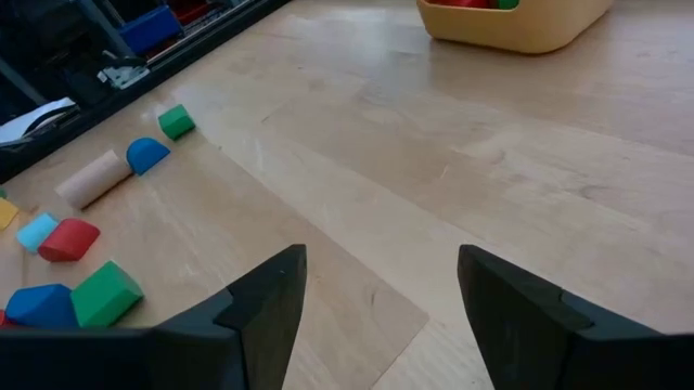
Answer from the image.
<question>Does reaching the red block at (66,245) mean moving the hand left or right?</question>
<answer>Left.</answer>
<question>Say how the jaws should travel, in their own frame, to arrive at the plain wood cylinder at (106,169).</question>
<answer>9.6 inches to the left, then 1.5 inches down, then 9.1 inches forward.</answer>
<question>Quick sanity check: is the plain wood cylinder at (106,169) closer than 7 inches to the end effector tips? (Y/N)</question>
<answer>N.</answer>
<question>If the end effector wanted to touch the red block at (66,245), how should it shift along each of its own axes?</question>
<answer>9.3 inches to the left, then 3.1 inches down, then 6.0 inches forward.</answer>
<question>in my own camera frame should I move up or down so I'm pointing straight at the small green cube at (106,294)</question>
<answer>Down.</answer>
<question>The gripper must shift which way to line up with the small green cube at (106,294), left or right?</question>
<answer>Left.</answer>
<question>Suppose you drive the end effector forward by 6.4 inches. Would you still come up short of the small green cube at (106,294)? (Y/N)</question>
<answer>N.</answer>
